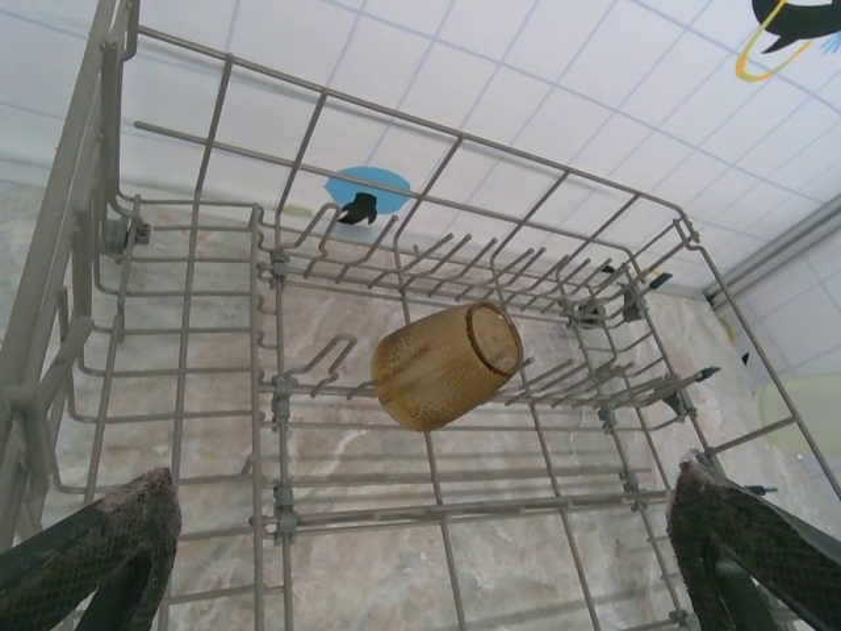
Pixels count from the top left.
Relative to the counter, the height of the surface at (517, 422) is 0.0cm.
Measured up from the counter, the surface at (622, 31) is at 25.4cm.
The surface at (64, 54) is 8.8cm above the counter.
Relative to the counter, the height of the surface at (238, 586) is 0.0cm.
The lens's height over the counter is 35.1cm.
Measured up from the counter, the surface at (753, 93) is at 26.0cm.
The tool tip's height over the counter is 26.6cm.
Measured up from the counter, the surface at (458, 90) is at 15.7cm.
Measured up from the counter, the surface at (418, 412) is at 8.9cm.
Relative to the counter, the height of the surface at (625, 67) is 23.0cm.
